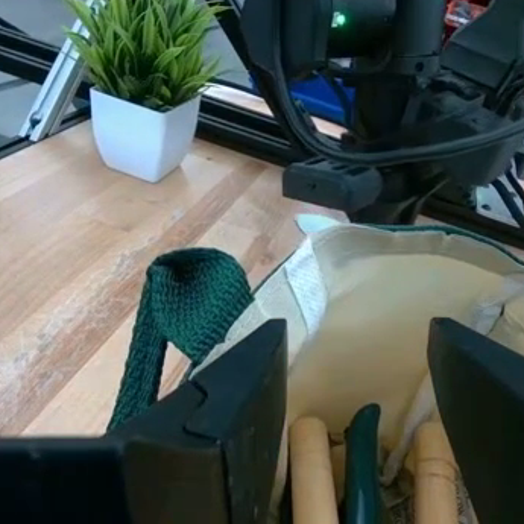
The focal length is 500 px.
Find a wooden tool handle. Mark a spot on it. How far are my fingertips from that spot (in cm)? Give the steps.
Where the fingertips would meet: pixel (356, 339), depth: about 10.9 cm
Wooden tool handle: pixel (312, 477), depth: about 19.1 cm
Ahead = object depth - fingertip depth = 19.1 - 10.9 = 8.2 cm
Right of the fingertips: about -0.9 cm
Down from the fingertips: about 6.8 cm
Total distance = sqrt(ahead^2 + right^2 + down^2) = sqrt(8.2^2 + (-0.9)^2 + 6.8^2) = 10.7 cm
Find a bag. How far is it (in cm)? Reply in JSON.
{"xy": [369, 280], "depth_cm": 17.5}
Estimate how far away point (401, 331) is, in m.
0.189
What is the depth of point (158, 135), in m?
0.391
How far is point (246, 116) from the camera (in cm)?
54.0
